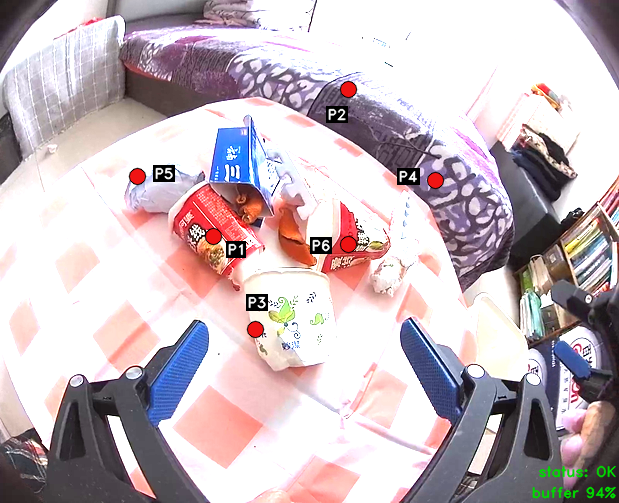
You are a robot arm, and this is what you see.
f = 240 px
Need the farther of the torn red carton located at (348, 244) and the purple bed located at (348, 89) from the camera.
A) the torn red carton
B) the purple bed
B)
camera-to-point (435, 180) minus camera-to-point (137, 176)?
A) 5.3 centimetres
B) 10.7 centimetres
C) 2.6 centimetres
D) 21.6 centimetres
D)
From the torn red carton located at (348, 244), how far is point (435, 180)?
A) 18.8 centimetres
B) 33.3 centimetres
B)
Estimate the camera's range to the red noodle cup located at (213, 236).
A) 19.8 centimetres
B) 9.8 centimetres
A)
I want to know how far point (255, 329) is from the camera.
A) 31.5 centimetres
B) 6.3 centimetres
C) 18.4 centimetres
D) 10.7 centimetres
C)
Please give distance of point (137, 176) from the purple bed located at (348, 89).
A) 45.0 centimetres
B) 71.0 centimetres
A)
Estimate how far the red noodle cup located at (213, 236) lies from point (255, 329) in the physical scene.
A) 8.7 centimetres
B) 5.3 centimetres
A)
